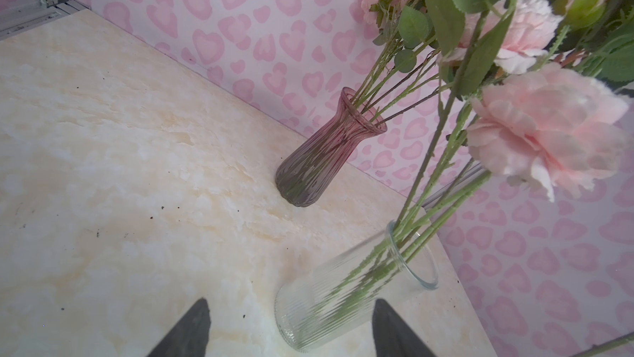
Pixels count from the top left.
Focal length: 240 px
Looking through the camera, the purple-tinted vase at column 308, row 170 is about 440mm away.
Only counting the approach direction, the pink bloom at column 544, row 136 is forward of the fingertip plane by 58mm.
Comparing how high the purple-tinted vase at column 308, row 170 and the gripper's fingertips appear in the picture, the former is higher.
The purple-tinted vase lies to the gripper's right.
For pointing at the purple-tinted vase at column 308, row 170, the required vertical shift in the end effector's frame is down.
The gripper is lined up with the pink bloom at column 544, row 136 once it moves 137mm right and 49mm up.
